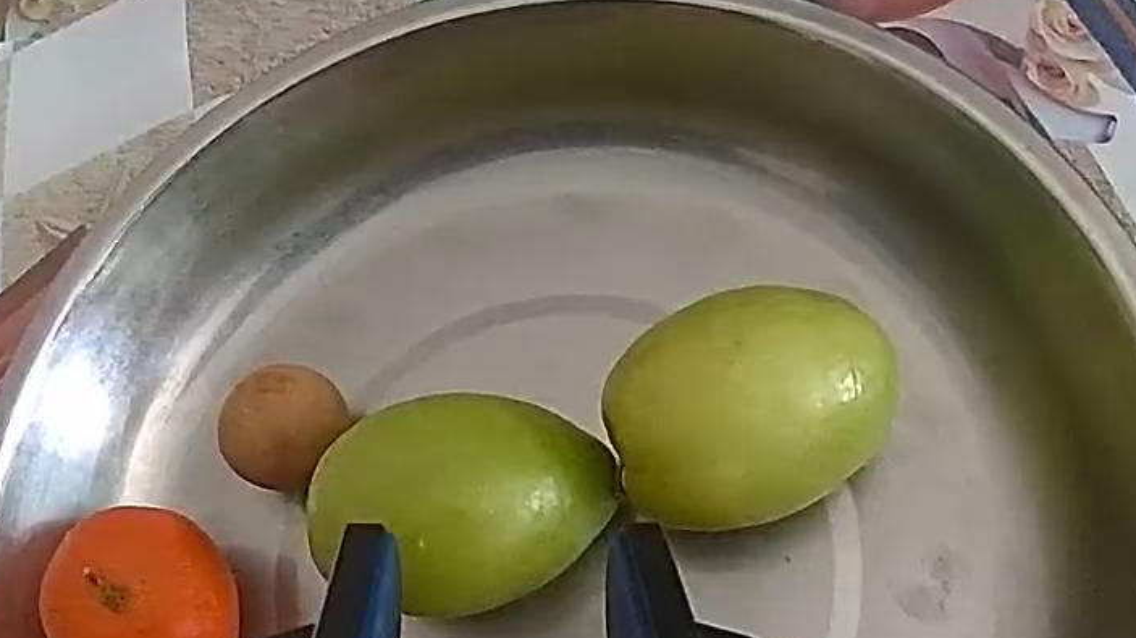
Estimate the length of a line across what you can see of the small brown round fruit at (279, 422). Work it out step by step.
True size ≈ 2.6 cm
Edge pixels: (242, 477), (315, 371)
Size in the image = √((315 - 242)² + (477 - 371)²) = 129 px
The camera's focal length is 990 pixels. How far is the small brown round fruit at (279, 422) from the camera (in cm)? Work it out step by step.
Distance = focal length × true size / size in the image = 990 × 2.6 / 129 = 20.0 cm
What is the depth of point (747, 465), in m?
0.150
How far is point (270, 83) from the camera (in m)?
0.210
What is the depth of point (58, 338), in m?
0.198
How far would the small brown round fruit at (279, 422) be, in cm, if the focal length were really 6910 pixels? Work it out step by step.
Distance = focal length × true size / size in the image = 6910 × 2.6 / 129 = 139.3 cm
